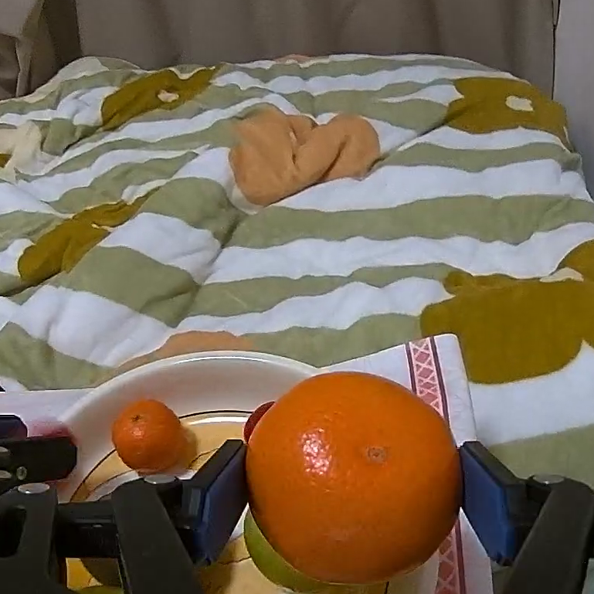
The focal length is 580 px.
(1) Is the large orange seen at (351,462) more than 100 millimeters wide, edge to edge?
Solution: No.
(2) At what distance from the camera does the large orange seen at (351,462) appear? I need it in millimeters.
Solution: Its depth is about 113 millimeters.
